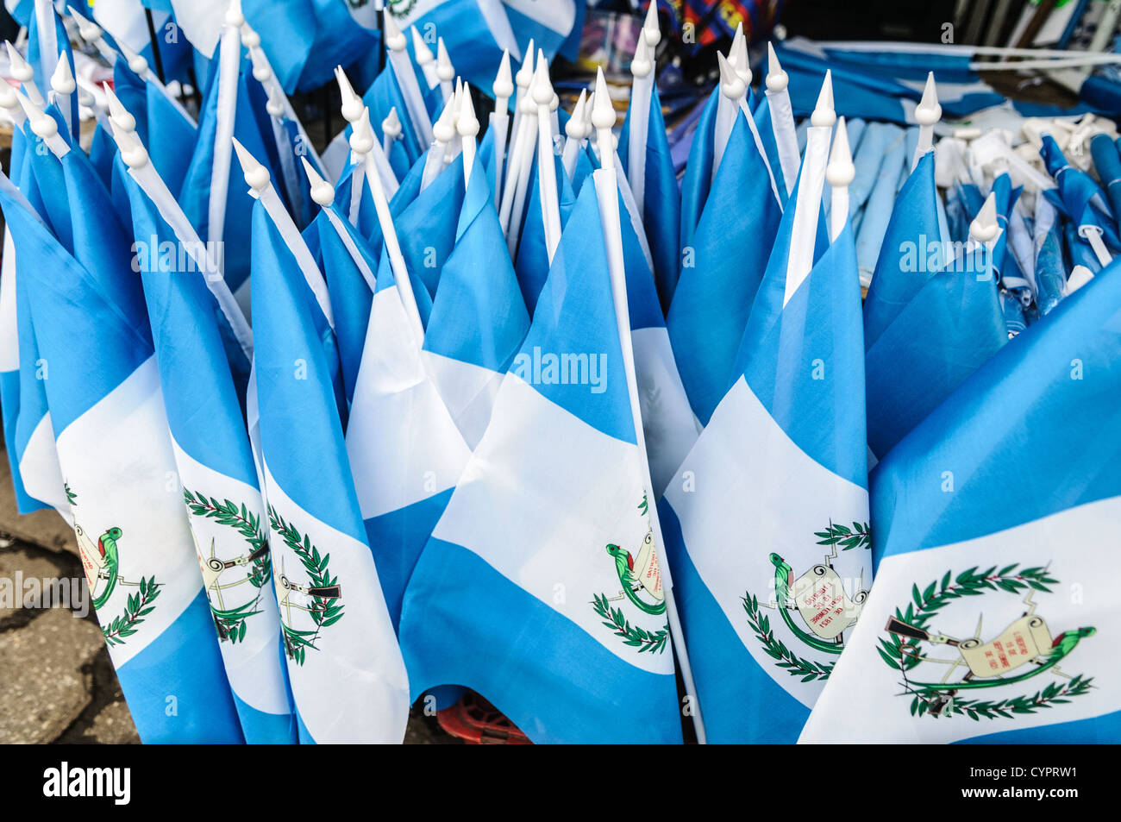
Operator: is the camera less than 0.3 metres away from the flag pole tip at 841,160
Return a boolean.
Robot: False
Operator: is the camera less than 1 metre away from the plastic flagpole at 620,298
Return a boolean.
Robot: True
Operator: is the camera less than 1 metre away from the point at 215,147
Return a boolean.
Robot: True
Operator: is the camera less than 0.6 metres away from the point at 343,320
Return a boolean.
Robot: False
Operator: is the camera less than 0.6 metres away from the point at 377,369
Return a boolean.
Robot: False
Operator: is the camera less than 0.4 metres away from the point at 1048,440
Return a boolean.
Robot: False
